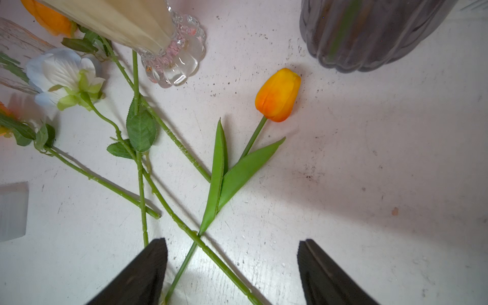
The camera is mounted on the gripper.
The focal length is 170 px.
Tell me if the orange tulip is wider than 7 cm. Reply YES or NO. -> NO
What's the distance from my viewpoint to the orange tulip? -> 15.1 cm
